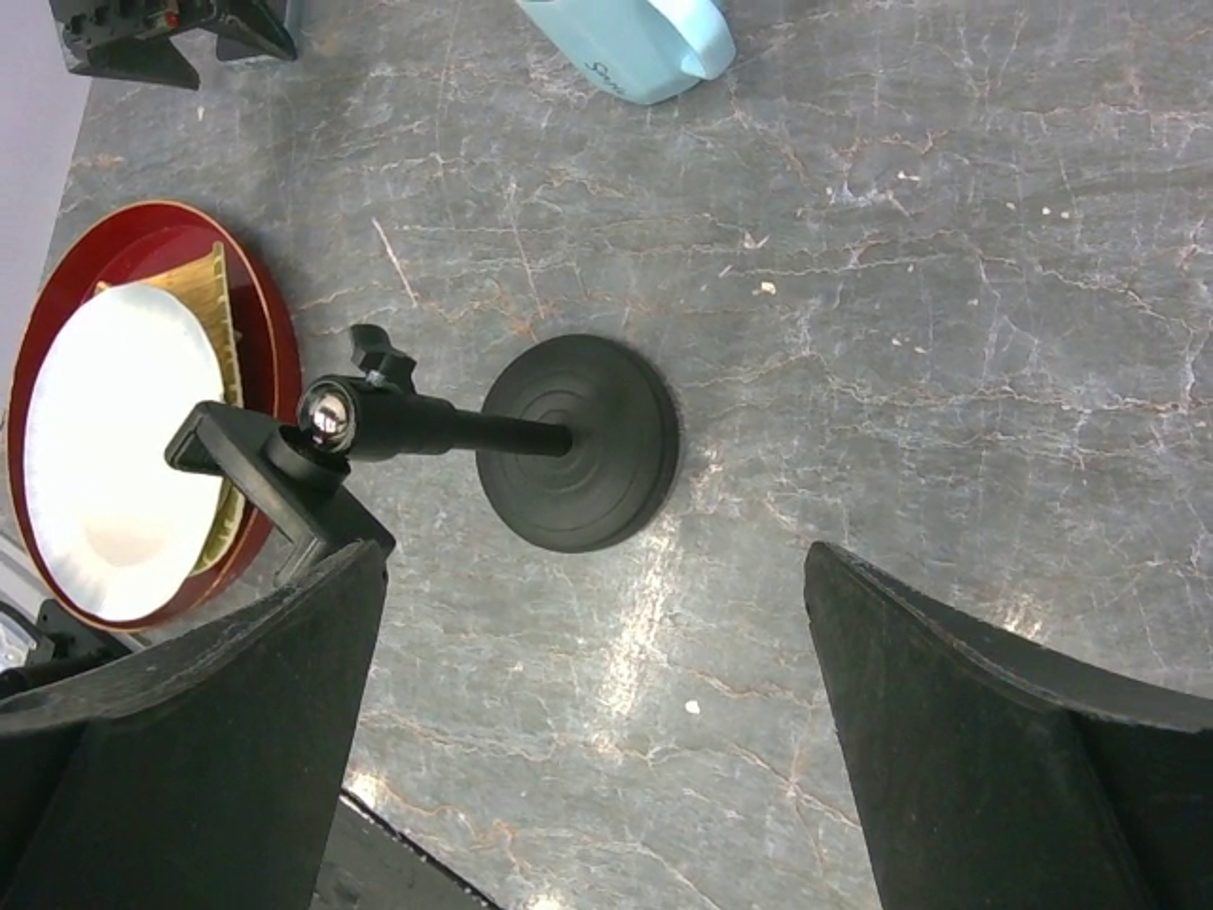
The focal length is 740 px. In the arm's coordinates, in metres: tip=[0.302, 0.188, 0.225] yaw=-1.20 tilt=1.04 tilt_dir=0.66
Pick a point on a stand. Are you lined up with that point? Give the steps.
Stand: at (550, 440)
Where the gripper would land if it went straight down: (797, 544)
Error right in the picture: about -0.107 m
Error up in the picture: about 0.049 m
Picture right, in the arm's axes = (cos(yaw), sin(yaw)) = (cos(-1.20), sin(-1.20)) = (0.362, -0.932)
Picture up, in the arm's axes = (-sin(yaw), cos(yaw)) = (0.932, 0.362)
Move = error right * picture right + error up * picture up = -0.107 * (0.362, -0.932) + 0.049 * (0.932, 0.362) = (0.007, 0.117) m
Goal = tip + move = (0.302, 0.188) + (0.007, 0.117) = (0.309, 0.305) m
Distance to move = sqrt(0.007^2 + 0.117^2) = 0.117 m
Lined up (within 0.02 m)? 0.117 >= 0.02, so no
